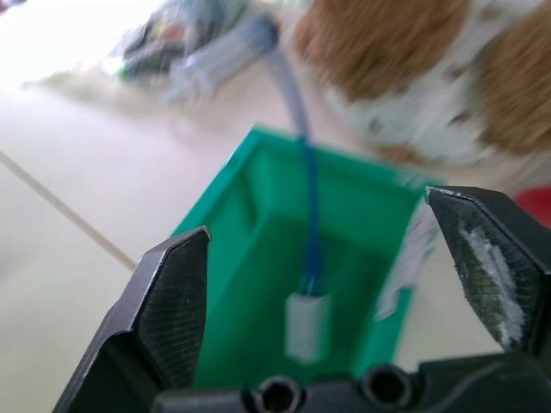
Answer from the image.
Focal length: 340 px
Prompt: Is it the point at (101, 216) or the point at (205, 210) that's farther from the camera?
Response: point at (101, 216)

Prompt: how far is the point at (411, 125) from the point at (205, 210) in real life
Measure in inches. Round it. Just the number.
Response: 5

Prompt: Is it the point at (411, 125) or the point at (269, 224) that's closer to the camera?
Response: point at (411, 125)

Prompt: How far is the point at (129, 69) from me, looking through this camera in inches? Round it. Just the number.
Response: 14

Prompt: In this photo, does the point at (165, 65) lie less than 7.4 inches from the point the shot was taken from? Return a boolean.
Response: False

